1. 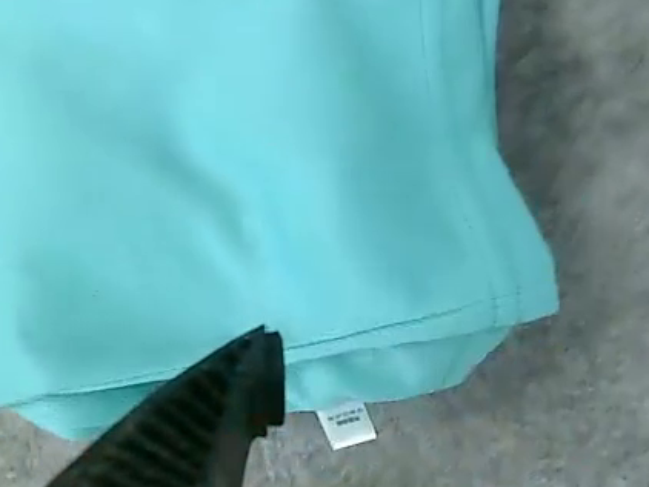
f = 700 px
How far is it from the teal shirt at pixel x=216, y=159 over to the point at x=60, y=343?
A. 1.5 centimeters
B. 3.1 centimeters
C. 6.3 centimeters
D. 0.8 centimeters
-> C
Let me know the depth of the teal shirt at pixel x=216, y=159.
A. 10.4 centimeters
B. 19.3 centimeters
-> B
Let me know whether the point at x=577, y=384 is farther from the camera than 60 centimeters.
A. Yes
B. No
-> B
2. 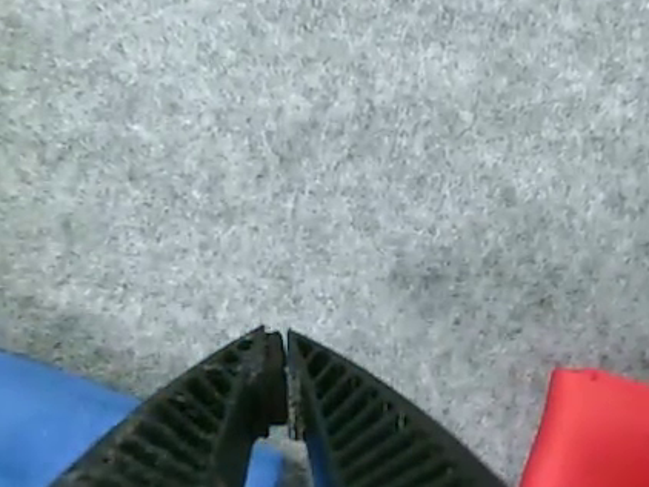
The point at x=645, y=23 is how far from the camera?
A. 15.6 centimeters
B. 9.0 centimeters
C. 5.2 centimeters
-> A
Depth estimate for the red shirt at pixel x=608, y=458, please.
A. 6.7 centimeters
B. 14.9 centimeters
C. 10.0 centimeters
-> B
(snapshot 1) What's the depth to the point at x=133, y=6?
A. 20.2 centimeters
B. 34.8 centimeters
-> A
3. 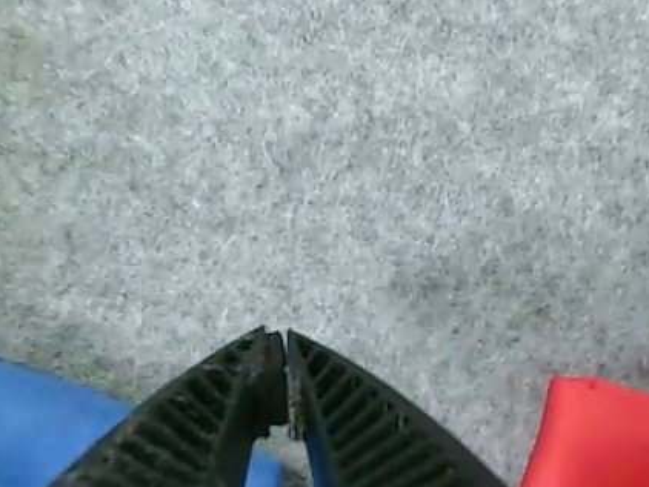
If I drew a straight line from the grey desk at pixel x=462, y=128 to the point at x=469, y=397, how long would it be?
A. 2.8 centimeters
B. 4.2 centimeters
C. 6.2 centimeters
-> C
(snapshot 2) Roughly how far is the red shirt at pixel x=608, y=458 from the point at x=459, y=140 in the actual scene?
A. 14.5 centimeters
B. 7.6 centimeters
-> B
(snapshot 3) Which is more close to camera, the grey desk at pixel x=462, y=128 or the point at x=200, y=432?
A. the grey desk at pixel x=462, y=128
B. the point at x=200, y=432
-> B
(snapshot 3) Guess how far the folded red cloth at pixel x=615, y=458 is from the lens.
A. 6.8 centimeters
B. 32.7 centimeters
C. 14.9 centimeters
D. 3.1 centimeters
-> C
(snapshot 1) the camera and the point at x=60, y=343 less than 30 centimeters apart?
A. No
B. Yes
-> B
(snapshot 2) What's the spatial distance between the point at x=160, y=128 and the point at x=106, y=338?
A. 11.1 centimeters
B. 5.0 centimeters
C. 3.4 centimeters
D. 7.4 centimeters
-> B
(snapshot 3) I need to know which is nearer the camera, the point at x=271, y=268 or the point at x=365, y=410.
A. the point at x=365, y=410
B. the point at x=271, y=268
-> A
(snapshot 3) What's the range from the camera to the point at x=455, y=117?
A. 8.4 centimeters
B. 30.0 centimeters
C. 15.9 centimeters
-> C
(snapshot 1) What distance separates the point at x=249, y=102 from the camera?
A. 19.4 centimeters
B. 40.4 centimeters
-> A
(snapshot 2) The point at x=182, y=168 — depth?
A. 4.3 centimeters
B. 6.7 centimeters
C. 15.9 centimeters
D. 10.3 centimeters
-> C
